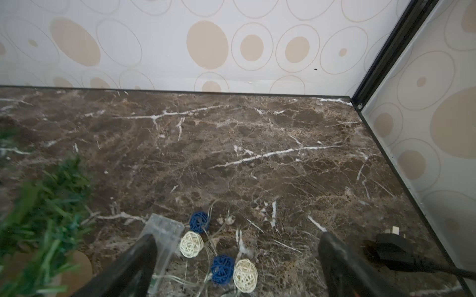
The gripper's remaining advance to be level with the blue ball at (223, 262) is 6.2 centimeters.
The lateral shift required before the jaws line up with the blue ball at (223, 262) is 1.7 centimeters left.
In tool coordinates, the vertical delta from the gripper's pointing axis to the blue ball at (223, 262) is 12.3 centimeters down.
